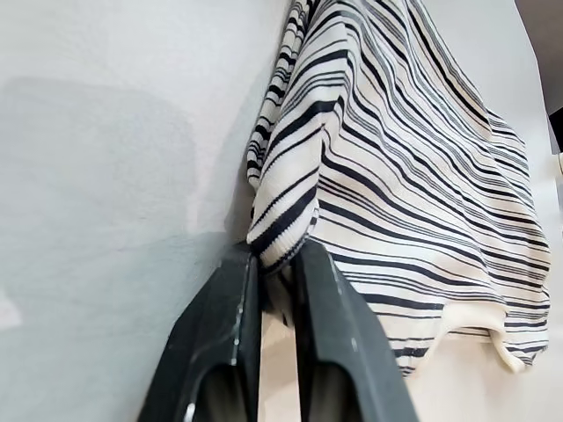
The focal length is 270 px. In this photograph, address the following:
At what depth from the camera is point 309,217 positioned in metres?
0.086

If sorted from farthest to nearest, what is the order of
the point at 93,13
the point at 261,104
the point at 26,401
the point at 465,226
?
the point at 465,226, the point at 261,104, the point at 93,13, the point at 26,401

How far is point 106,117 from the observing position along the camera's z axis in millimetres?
82

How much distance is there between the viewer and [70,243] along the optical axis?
0.238 ft

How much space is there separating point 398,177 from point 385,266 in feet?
0.181

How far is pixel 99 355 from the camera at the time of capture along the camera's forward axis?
7.2 cm

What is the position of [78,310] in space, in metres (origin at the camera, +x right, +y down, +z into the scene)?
(-0.054, 0.022, 0.071)

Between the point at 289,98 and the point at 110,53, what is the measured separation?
0.204 ft

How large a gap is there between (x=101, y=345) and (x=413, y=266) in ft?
0.468

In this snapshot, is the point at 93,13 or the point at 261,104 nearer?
the point at 93,13

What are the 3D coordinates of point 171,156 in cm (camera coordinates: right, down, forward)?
(-3.7, -2.4, 9.1)

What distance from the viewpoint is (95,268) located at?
0.245ft

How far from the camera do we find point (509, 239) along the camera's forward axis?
247mm

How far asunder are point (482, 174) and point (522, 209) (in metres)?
0.063

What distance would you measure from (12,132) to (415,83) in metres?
0.222

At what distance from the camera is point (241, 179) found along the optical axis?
0.104m

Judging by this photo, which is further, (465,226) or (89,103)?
(465,226)

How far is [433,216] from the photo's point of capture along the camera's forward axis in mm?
176

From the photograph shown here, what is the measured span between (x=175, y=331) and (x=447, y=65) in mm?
287

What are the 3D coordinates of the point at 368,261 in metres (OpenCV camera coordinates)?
(0.042, 0.017, 0.129)

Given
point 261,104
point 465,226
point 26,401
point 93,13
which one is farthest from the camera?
point 465,226

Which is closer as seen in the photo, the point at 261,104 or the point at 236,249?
the point at 236,249

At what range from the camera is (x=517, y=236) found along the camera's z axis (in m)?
0.254
